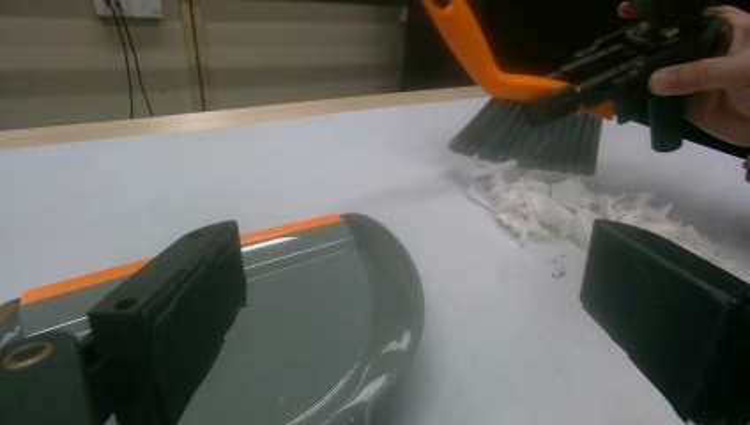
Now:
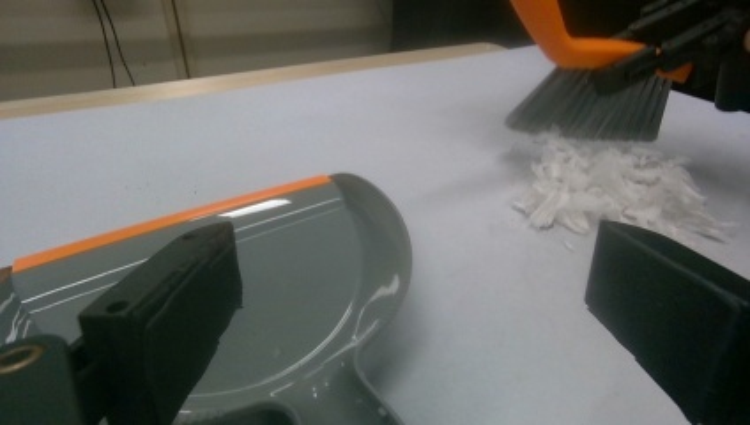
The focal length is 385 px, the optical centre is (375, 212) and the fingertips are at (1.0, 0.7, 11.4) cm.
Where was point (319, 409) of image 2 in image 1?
out of view
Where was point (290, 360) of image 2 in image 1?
[296, 411]
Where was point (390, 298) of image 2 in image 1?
[401, 352]
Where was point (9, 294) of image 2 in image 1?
[14, 327]
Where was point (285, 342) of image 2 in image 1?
[290, 390]
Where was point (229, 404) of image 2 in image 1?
out of view
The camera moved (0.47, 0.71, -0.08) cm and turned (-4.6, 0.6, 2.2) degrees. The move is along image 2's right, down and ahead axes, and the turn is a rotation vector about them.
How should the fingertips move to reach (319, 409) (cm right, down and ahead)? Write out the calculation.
Same point in image 1: out of view, so can't triangulate
Depth by eye ≈ 15.2 cm
Right of the camera = (x − centre x) × depth ÷ focal length = (319 − 375) × 15.2 ÷ 385 = -2.2 cm
Down from the camera = (y − centre y) × depth ÷ focal length = (409 − 212) × 15.2 ÷ 385 = 7.8 cm
Offset = (right, down, depth) − fingertips = (-2.2, 7.8, 15.2) − (1.0, 0.7, 11.4) = (-3.2, 7.1, 3.8) cm
If I closed now, would that point be between the fingertips? no
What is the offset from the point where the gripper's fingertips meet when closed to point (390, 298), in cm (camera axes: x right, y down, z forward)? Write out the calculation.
Same point in image 1: (401, 352)
Lens distortion: small, but there's too little parallax to triangulate reliably
Depth by eye ≈ 19.9 cm
Right of the camera = (x − centre x) × depth ÷ focal length = (390 − 375) × 19.9 ÷ 385 = 0.8 cm
Down from the camera = (y − centre y) × depth ÷ focal length = (298 − 212) × 19.9 ÷ 385 = 4.4 cm
Offset = (right, down, depth) − fingertips = (0.8, 4.4, 19.9) − (1.0, 0.7, 11.4) = (-0.2, 3.7, 8.5) cm
If I closed now, would that point be between the fingertips? no
